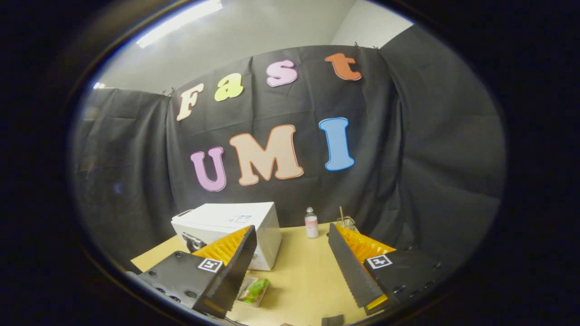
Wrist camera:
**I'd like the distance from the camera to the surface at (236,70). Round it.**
29 inches

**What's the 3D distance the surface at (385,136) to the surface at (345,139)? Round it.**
10 inches

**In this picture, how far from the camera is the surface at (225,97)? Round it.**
30 inches

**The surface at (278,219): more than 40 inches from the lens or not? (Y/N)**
N

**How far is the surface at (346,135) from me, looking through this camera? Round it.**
28 inches

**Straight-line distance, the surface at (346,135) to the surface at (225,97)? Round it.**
31 inches

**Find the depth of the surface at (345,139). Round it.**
29 inches

